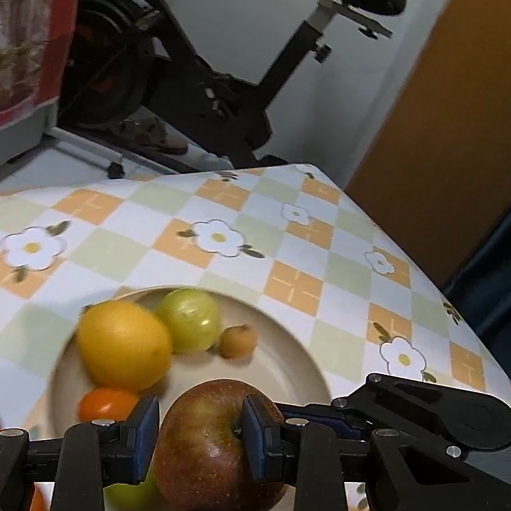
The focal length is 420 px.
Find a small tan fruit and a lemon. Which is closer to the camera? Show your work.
Small tan fruit: at (238, 340), depth ≈ 30.7 cm
Lemon: at (126, 344), depth ≈ 24.5 cm
Depths: 24.5 < 30.7
Closer: lemon
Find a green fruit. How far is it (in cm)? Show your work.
Location: (190, 319)
Opposite edges: (176, 289), (207, 350)
Size in pixels = √((207 − 176)² + (350 − 289)²) = 68 px
Real size ≈ 4.8 cm
Distance from the camera = focal length × real size / size in pixels = 420 × 4.8 / 68 = 29.6 cm
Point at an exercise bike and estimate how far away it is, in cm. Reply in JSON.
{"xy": [207, 68], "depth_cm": 93.4}
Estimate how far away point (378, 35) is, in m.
1.002
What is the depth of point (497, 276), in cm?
74.7
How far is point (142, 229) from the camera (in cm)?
40.0
